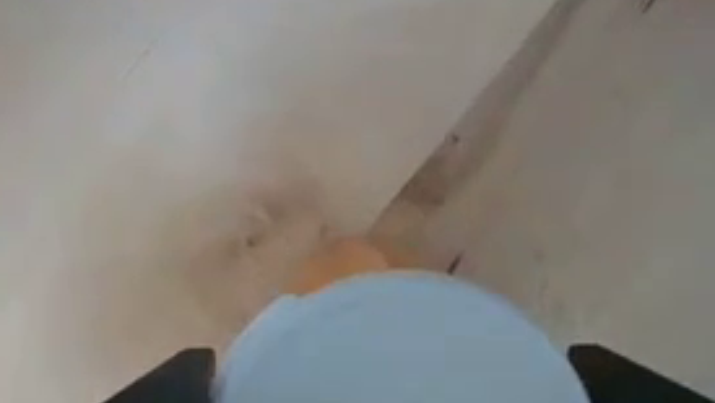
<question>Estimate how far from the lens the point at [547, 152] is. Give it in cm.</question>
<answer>15.8 cm</answer>
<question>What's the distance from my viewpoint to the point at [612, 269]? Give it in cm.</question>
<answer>16.1 cm</answer>
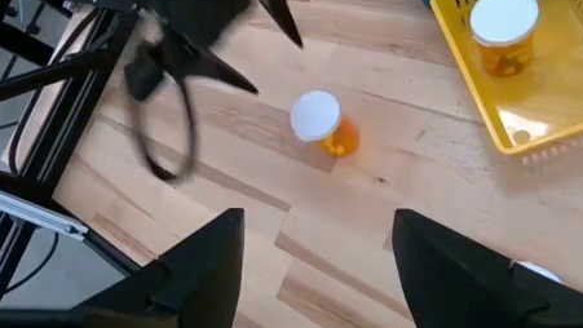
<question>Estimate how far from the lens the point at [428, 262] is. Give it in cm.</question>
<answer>8.6 cm</answer>
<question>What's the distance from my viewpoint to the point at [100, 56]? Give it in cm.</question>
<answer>60.7 cm</answer>
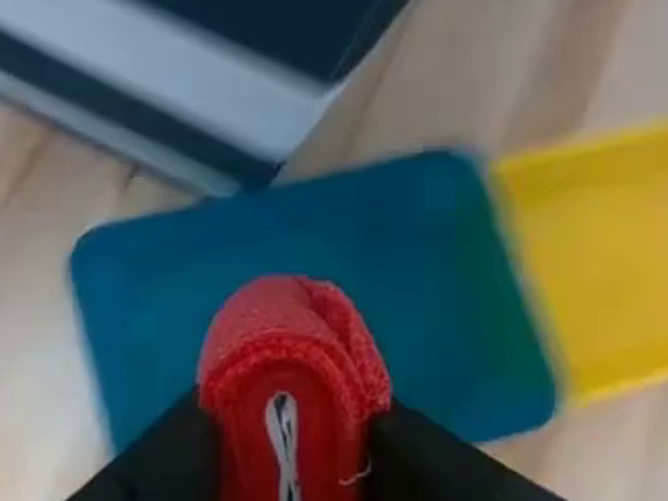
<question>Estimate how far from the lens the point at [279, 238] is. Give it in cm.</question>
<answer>30.9 cm</answer>
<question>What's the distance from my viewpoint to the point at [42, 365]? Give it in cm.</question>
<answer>30.5 cm</answer>
